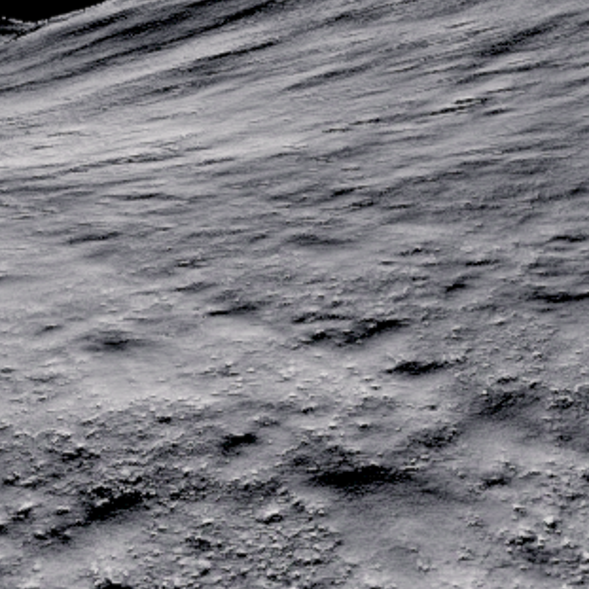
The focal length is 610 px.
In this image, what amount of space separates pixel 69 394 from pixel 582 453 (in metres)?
5.69

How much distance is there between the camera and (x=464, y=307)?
8225mm

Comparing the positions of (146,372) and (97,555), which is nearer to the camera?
(97,555)

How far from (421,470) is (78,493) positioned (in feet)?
10.9

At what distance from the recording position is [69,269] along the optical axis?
11119 millimetres

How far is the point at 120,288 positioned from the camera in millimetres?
10097

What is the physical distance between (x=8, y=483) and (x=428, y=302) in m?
5.68

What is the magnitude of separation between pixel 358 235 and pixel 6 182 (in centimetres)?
1312

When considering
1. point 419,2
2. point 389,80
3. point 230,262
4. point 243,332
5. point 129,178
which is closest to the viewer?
point 243,332

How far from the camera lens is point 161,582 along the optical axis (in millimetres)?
4753

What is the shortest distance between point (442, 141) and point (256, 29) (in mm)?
40162

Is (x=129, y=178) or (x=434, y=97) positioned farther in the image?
(x=434, y=97)

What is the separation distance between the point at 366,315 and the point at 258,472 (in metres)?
3.26

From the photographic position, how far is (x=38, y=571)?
16.2ft

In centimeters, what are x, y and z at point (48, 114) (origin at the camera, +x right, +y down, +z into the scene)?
(-1409, -1010, 3618)

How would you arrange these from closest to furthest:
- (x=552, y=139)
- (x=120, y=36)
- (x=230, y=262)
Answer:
(x=230, y=262) < (x=552, y=139) < (x=120, y=36)

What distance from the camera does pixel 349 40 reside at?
117 ft

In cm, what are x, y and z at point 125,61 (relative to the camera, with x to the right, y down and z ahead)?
(-1435, -1955, 5431)

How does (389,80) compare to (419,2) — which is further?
(419,2)

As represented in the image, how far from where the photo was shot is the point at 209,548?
5028 mm

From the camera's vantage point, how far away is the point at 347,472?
5.70 meters

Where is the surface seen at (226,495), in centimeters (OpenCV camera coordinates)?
(-64, 191, 557)

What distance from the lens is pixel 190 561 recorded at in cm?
492
